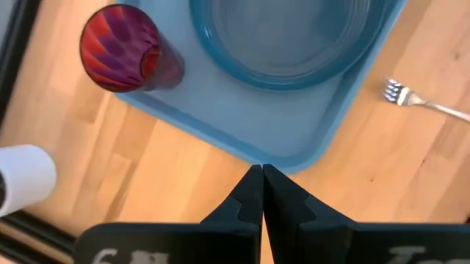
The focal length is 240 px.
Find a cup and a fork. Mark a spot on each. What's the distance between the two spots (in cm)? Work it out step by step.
Cup: pixel (28, 174), depth ≈ 35.0 cm
Fork: pixel (402, 96), depth ≈ 32.4 cm
Offset across the image ≈ 54.9 cm
Depth offset = 35.0 - 32.4 = 2.6 cm
Distance = sqrt(offset across the image^2 + depth offset^2) = sqrt(54.9^2 + 2.6^2) = 55.0 cm
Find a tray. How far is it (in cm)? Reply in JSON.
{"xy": [273, 127], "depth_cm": 34.9}
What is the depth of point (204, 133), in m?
0.342
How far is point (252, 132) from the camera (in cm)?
35.2
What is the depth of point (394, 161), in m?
0.337
